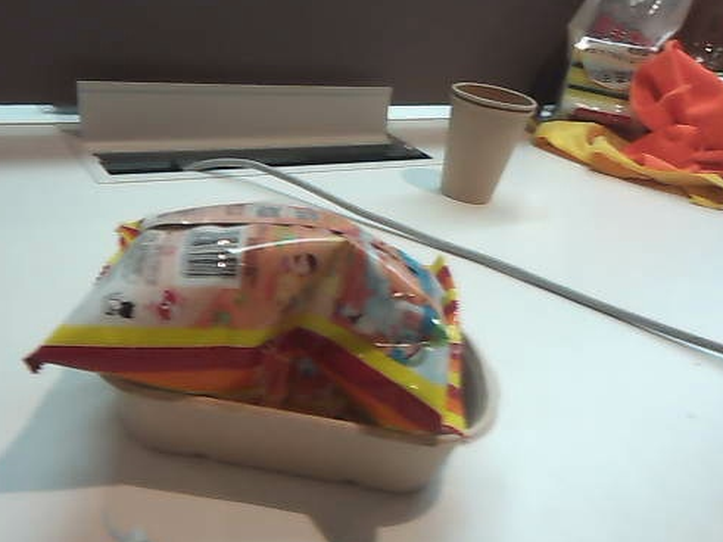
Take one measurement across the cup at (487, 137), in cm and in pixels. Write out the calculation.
Real span ≈ 11.6 cm
Edges: (479, 204), (495, 86)
Apparent span = √((495 - 479)² + (204 - 86)²) = 119 px
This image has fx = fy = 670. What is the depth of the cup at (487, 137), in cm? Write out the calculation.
Depth = focal length · real span / apparent span = 670 · 11.6 / 119 = 65.3 cm
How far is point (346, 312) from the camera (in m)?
0.271
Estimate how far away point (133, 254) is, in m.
0.271
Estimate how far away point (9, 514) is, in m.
0.270
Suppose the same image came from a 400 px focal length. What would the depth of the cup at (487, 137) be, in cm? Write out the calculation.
Depth = focal length · real span / apparent span = 400 · 11.6 / 119 = 39.0 cm
